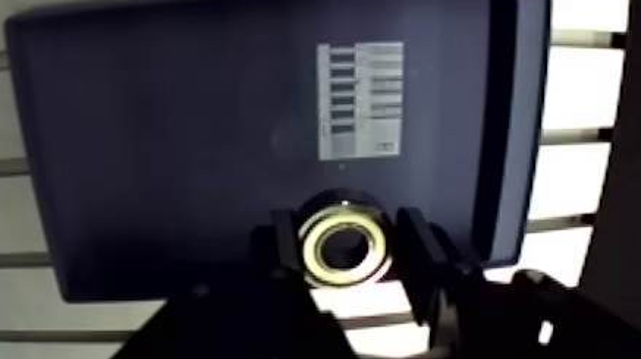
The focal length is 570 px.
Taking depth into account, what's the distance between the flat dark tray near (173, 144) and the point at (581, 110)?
7.7 inches.

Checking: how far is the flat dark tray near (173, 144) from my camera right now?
9.0 inches.

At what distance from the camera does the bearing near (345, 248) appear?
7.3 inches.

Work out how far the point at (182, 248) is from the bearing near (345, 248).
3.7 inches.

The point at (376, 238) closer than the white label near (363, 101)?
Yes.

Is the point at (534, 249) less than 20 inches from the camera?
Yes.

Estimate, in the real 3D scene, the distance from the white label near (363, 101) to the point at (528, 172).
3.1 inches.

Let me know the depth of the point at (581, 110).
10.2 inches.

